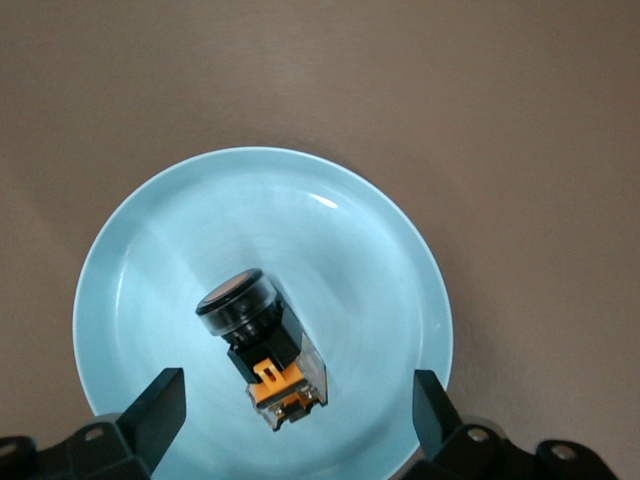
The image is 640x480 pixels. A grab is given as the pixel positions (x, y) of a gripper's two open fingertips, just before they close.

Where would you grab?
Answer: [[226, 363], [318, 317]]

